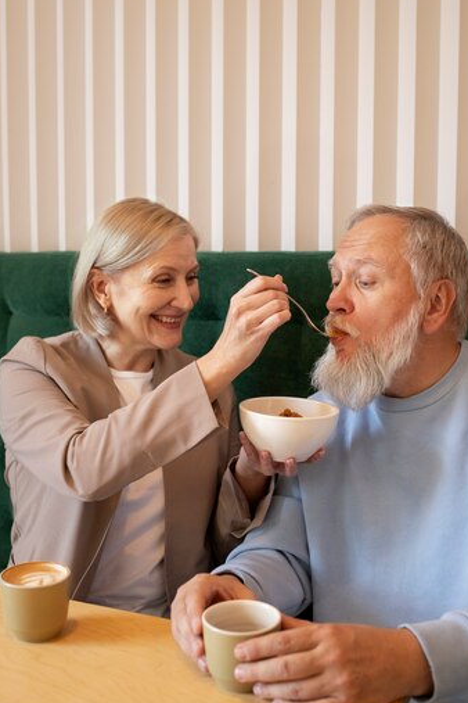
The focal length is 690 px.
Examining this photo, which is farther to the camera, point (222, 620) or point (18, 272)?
point (18, 272)

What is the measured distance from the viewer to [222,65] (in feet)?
6.67

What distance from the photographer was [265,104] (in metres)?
2.01

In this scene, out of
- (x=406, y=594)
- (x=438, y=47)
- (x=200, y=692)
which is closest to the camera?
(x=200, y=692)

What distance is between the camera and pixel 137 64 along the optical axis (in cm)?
215

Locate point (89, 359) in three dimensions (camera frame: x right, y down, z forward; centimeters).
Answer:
(-34, 2, 160)

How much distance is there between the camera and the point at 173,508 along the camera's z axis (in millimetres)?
1515

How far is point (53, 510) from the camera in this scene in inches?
58.0

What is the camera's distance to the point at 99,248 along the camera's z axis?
1.58 meters

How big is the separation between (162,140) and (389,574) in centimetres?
146

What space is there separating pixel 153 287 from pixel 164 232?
129 millimetres

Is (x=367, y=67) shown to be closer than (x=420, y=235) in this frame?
No

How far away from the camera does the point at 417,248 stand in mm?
1339

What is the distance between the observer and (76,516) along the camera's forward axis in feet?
4.70

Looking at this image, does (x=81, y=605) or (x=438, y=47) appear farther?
(x=438, y=47)

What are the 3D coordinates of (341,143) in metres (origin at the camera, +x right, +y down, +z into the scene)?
(0.31, -0.59, 1.94)

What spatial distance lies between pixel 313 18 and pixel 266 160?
41 centimetres

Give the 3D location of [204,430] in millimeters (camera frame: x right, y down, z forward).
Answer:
(-51, 134, 1180)

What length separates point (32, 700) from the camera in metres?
0.82

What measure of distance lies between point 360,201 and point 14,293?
1055mm

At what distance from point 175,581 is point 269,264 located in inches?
31.8

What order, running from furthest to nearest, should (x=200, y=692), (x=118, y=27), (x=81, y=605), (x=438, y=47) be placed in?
(x=118, y=27) → (x=438, y=47) → (x=81, y=605) → (x=200, y=692)

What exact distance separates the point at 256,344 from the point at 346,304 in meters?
0.24
